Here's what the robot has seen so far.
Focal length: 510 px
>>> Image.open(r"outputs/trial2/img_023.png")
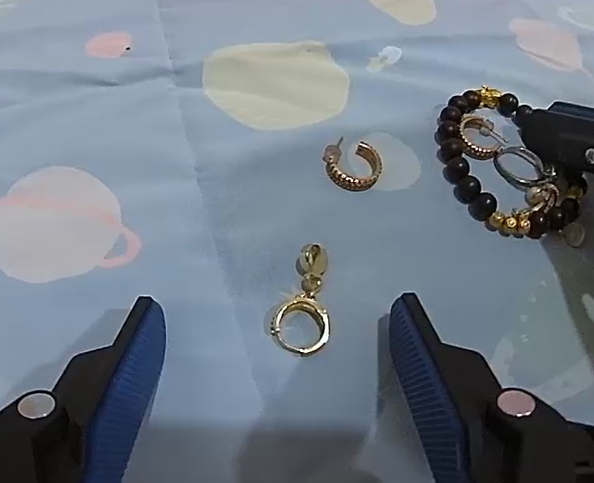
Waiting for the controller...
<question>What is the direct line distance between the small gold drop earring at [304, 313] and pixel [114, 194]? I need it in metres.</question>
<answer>0.066</answer>
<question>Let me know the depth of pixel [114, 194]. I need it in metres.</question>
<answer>0.145</answer>
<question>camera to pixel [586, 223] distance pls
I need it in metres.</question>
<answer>0.164</answer>
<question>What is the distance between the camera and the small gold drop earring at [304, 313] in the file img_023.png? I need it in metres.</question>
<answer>0.134</answer>
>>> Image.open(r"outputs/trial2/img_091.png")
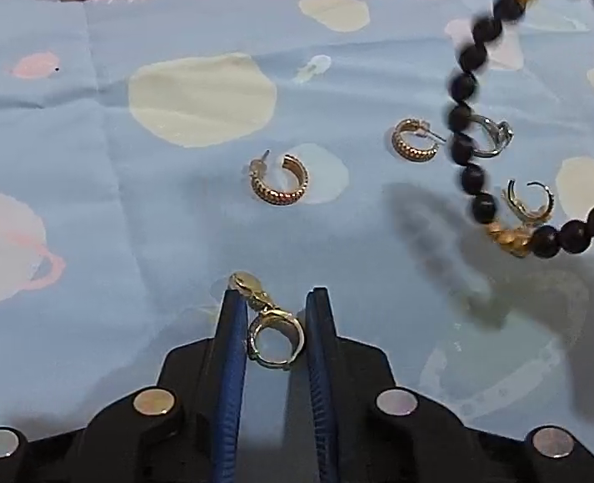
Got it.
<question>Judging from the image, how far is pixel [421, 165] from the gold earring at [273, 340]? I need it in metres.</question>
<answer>0.085</answer>
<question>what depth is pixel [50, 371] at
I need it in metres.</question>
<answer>0.115</answer>
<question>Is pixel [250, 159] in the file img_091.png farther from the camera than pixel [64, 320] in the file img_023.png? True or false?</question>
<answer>true</answer>
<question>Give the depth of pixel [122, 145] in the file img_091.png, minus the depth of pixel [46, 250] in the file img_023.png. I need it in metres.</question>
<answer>0.028</answer>
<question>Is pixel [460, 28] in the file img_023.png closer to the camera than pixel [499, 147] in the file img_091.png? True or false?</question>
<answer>false</answer>
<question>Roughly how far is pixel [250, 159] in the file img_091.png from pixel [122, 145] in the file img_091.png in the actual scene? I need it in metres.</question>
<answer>0.043</answer>
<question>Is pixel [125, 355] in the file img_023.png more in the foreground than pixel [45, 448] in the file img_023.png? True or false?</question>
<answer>false</answer>
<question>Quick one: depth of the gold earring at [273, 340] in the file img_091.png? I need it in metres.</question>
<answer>0.133</answer>
